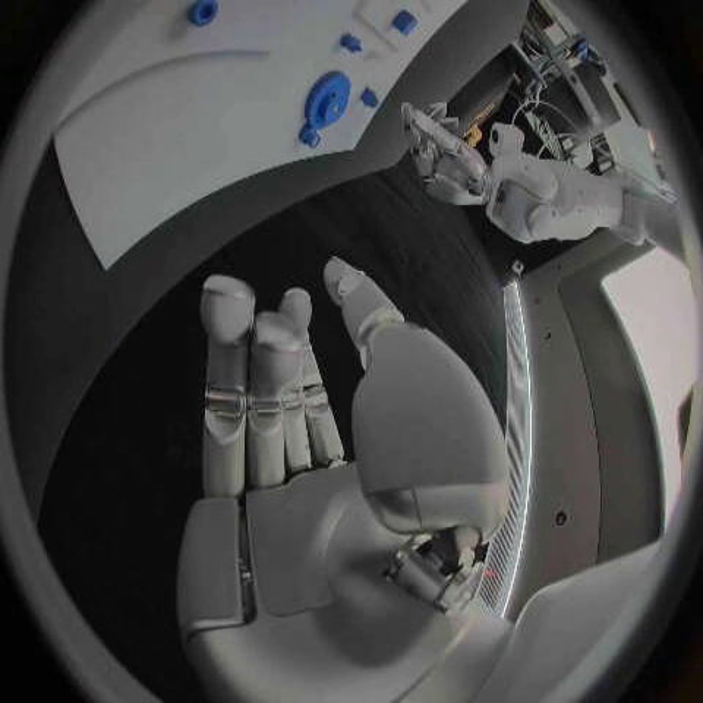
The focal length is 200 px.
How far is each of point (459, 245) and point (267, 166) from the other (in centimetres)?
193.6

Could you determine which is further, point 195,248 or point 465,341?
point 465,341

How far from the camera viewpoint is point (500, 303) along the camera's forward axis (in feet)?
6.735

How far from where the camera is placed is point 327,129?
204 mm

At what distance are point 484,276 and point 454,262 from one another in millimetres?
784

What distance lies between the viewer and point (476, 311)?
1.509 metres

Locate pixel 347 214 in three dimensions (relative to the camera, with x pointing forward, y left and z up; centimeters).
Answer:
(87.0, -0.7, 52.5)

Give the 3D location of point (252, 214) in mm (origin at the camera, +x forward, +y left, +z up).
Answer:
(240, 134, 156)

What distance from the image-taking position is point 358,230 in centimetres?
88.8

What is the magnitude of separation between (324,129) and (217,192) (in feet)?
0.501

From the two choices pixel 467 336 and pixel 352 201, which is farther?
pixel 467 336

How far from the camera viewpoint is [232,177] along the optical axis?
15.3cm

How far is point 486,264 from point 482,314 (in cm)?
93.3

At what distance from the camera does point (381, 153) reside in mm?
416

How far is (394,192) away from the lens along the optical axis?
1168 millimetres

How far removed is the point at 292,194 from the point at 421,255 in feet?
3.547

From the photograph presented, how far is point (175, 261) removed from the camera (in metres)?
0.166

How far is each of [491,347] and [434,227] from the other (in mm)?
1026

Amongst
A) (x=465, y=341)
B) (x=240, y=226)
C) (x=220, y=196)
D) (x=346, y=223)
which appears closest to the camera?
(x=220, y=196)

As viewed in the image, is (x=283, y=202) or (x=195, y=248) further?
(x=283, y=202)

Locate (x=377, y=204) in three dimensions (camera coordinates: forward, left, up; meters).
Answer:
(1.024, -0.178, 0.681)

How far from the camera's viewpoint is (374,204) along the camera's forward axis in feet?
3.303

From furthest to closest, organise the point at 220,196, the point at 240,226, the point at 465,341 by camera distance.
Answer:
1. the point at 465,341
2. the point at 240,226
3. the point at 220,196
